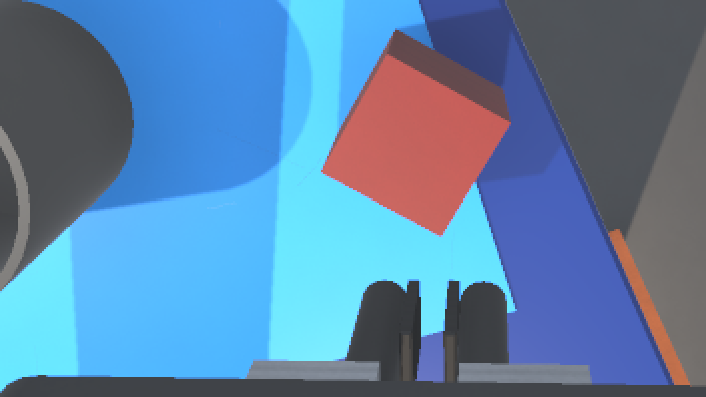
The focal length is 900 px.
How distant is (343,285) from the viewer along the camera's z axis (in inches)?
13.48

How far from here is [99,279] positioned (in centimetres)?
35.1

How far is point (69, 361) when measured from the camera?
365 millimetres

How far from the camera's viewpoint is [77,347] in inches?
14.28

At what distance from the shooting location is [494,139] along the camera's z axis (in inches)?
10.69

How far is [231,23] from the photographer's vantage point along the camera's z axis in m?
0.31

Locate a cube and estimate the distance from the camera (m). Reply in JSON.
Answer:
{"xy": [418, 133], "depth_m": 0.274}

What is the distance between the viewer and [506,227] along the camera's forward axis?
0.33 m
